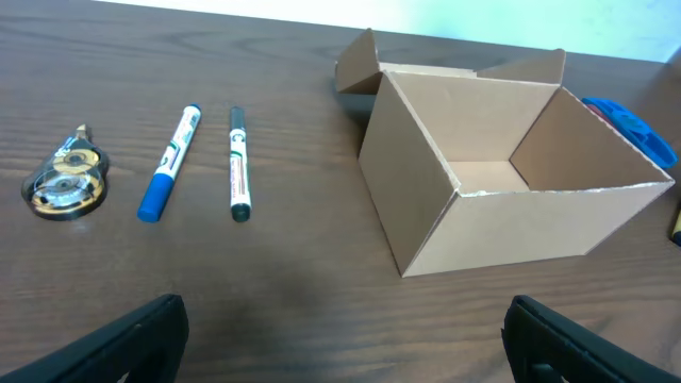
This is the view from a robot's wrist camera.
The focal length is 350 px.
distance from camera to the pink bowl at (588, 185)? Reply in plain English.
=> I can't spot any pink bowl.
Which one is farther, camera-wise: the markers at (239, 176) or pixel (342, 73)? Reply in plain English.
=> Between the markers at (239, 176) and pixel (342, 73), the object deeper in the scene is pixel (342, 73).
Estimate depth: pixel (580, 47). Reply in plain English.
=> Pixel (580, 47) sits 744 mm from the camera.
